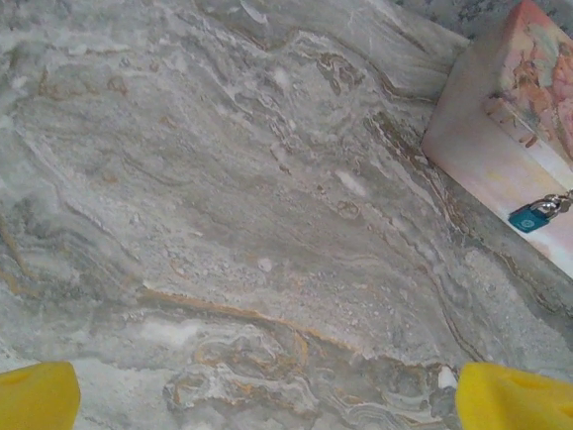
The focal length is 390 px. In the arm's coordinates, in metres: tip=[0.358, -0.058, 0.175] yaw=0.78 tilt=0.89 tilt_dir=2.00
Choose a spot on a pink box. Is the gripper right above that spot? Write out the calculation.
Pink box: pixel (499, 134)
Going straight down, the gripper lands at: (162, 388)
Gap right in the picture: about 0.256 m
Gap up in the picture: about 0.204 m
Picture right, in the arm's axes = (cos(yaw), sin(yaw)) = (cos(0.78), sin(0.78)) = (0.711, 0.703)
Picture up, in the arm's axes = (-sin(yaw), cos(yaw)) = (-0.703, 0.711)
Move = gap right * picture right + gap up * picture up = 0.256 * (0.711, 0.703) + 0.204 * (-0.703, 0.711) = (0.039, 0.325) m
New position = tip + move = (0.358, -0.058) + (0.039, 0.325) = (0.397, 0.267) m
Distance to move = sqrt(0.039^2 + 0.325^2) = 0.327 m
Lined up (within 0.02 m)? 0.327 >= 0.02, so no
